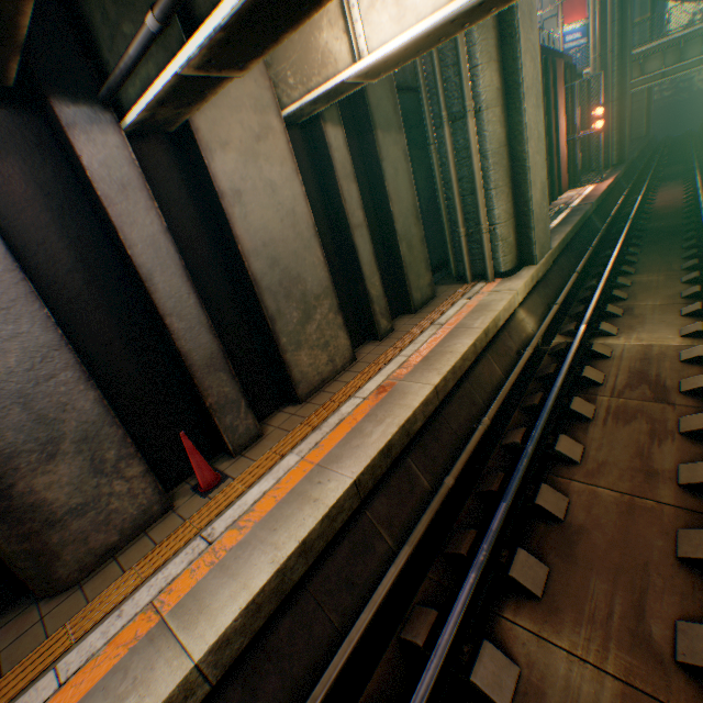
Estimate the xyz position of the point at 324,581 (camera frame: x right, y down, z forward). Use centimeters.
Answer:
(-28, 238, 363)

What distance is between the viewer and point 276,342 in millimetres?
5414

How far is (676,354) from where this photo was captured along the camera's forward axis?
6.28 meters

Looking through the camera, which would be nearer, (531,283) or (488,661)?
(488,661)

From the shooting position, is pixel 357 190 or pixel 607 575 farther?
pixel 357 190

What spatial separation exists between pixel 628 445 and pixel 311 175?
6446 mm

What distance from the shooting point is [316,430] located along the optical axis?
5031 millimetres

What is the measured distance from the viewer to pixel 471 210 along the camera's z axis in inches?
340

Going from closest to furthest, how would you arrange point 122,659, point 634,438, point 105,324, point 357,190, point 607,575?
point 122,659
point 607,575
point 105,324
point 634,438
point 357,190

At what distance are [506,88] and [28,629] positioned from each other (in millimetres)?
11524

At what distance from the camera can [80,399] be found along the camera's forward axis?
3607 mm

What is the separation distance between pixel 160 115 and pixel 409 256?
5.38 m

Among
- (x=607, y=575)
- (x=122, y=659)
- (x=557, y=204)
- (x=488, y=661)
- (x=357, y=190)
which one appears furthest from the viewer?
(x=557, y=204)

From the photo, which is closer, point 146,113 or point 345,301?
point 146,113

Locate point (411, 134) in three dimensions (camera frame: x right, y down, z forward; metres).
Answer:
(1.58, -5.73, 9.29)

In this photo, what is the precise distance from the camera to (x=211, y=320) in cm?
459

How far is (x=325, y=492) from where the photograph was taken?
3.89m

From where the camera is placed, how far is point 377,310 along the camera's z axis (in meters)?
7.21

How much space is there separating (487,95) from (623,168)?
21122 mm

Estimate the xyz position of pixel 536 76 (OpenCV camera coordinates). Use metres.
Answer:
(4.33, -6.43, 8.22)

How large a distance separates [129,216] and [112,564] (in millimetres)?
3771

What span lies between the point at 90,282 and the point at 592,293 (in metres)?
10.5

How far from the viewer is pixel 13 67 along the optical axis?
309 cm
